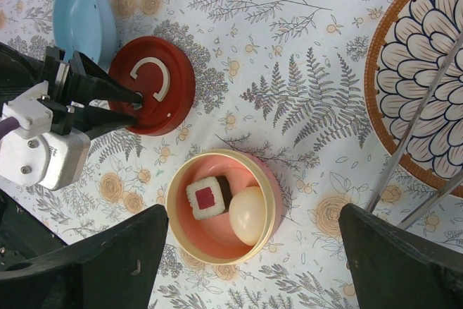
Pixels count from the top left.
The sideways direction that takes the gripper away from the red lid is right.
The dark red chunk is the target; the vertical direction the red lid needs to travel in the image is down.
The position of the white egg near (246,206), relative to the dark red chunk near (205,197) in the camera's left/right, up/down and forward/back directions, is 4.5 centimetres right, 0.6 centimetres down and 3.2 centimetres back.
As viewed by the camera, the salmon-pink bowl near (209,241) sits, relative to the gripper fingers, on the left.
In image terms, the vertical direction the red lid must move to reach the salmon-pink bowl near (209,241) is down.
